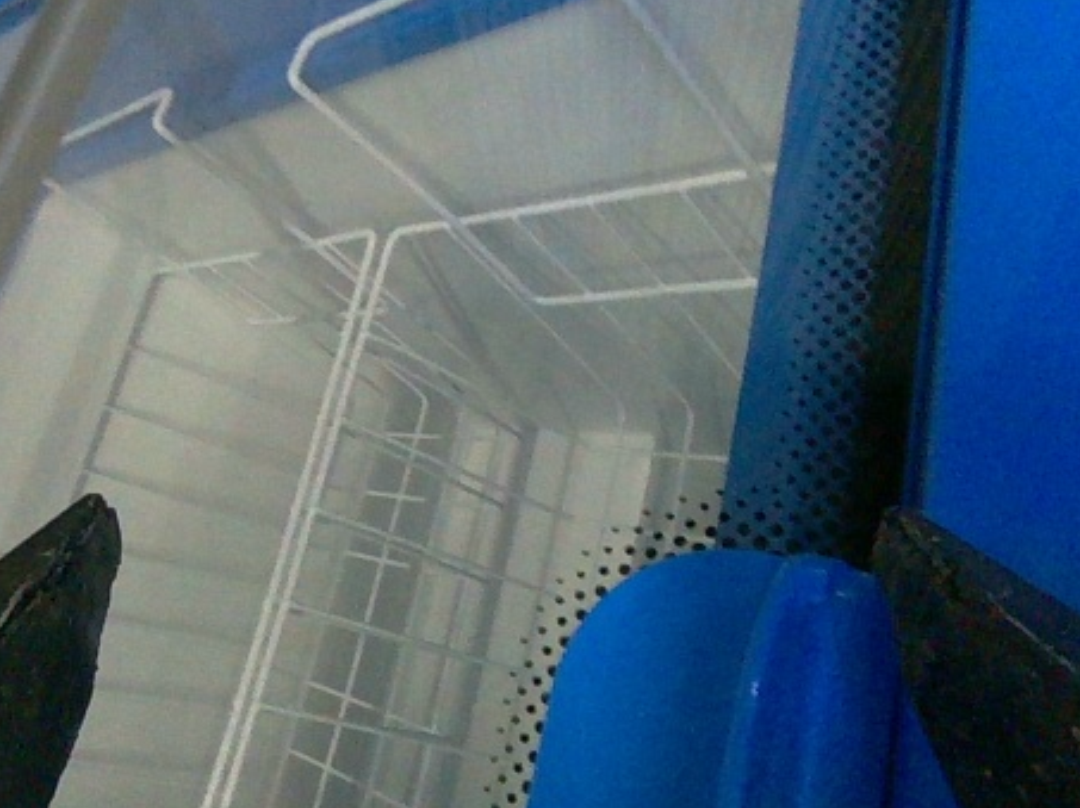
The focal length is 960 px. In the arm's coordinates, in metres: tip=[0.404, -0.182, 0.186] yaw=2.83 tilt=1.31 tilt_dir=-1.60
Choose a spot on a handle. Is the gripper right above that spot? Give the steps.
Handle: pixel (721, 728)
Where the gripper would land: (628, 600)
Gap right in the picture: about 0.010 m
Gap up in the picture: about -0.017 m
Picture right, in the arm's axes = (cos(yaw), sin(yaw)) = (cos(2.83), sin(2.83)) = (-0.952, 0.307)
Picture up, in the arm's axes = (-sin(yaw), cos(yaw)) = (-0.307, -0.952)
Move = gap right * picture right + gap up * picture up = 0.010 * (-0.952, 0.307) + (-0.017) * (-0.307, -0.952) = (-0.004, 0.019) m
Goal = tip + move = (0.404, -0.182) + (-0.004, 0.019) = (0.400, -0.163) m
Length of the move = sqrt((-0.004)^2 + 0.019^2) = 0.019 m
Lined up (within 0.02 m)? 0.019 < 0.02, so yes
